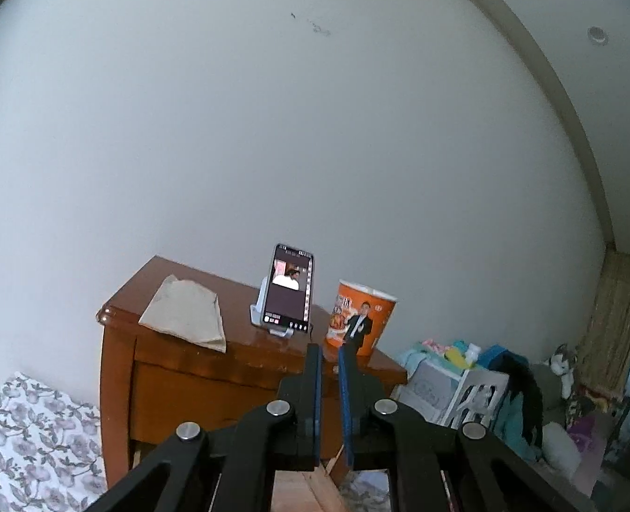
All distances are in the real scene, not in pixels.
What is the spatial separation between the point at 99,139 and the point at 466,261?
1.28m

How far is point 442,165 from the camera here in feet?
3.02

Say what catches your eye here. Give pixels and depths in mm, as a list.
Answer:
- phone (290, 291): 455 mm
- folded beige cloth (186, 314): 339 mm
- orange cup (360, 325): 458 mm

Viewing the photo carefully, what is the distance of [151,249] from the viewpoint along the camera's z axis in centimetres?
63.4

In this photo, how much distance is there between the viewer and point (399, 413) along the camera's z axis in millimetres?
72

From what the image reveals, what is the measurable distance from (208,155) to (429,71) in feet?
2.80

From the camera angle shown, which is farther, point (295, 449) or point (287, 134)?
point (287, 134)

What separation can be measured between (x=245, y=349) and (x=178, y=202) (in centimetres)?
47.4

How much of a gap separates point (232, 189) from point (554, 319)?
2102mm

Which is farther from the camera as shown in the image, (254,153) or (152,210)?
(254,153)

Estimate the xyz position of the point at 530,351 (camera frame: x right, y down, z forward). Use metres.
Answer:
(1.350, 0.573, 1.355)

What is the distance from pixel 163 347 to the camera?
1.013 feet

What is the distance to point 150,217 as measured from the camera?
0.62 meters

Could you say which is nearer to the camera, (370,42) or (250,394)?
(250,394)

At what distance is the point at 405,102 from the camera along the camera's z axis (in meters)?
0.84

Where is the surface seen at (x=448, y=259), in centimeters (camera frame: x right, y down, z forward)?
(49.0, 0.5, 97.5)

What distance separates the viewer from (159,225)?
63.5 centimetres

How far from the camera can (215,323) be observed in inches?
13.92
